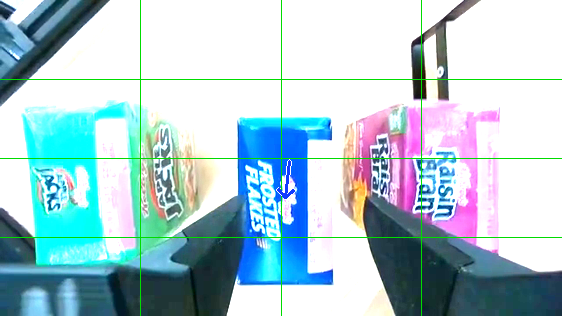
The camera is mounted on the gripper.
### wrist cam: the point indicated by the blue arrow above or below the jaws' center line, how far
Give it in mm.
Up by 2 mm.

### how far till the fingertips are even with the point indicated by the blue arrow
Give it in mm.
6 mm.

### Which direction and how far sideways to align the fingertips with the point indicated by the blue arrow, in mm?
Left by 9 mm.

